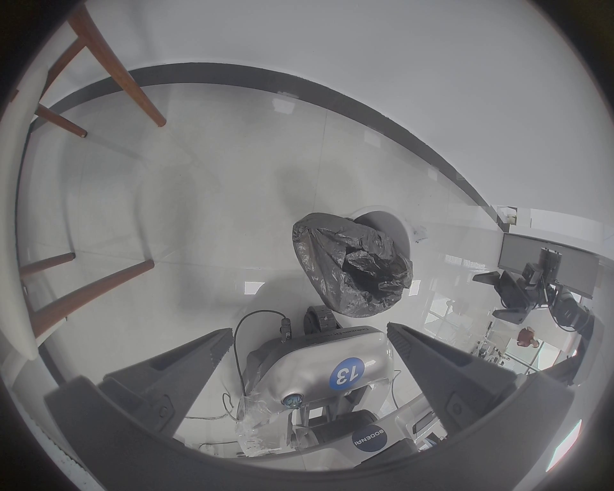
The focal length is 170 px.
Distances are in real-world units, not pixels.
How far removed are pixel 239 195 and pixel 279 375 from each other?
44.0 cm

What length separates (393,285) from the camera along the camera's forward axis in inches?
13.04

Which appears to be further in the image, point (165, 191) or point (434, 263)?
point (434, 263)

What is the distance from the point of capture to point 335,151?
475mm

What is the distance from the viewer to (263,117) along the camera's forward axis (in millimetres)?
389

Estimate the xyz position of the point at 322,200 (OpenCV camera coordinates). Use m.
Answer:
(0.048, -0.138, 0.491)

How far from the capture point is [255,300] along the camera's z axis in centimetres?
47.5

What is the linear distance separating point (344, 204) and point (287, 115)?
12.81 inches

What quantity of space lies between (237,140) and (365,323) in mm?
803

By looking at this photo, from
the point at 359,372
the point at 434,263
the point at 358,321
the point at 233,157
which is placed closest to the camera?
the point at 359,372

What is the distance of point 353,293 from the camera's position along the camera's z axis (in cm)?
28.0

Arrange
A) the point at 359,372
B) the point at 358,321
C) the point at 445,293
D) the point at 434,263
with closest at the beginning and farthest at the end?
the point at 359,372
the point at 358,321
the point at 434,263
the point at 445,293

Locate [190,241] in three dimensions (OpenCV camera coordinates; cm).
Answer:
(-31.4, -1.4, 38.9)

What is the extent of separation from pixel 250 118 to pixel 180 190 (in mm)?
276

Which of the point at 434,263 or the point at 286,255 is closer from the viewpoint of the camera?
the point at 286,255

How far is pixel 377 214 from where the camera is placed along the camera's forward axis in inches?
11.44

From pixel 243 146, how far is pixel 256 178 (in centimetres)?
9.7

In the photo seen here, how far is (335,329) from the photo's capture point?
1.276 ft

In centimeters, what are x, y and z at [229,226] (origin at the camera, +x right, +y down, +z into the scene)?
(-20.7, -5.4, 41.8)

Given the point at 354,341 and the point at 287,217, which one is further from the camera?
the point at 287,217

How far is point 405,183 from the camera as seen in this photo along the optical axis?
0.591 m

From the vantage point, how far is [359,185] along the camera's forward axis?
0.524 m

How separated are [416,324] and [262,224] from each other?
99.2 centimetres
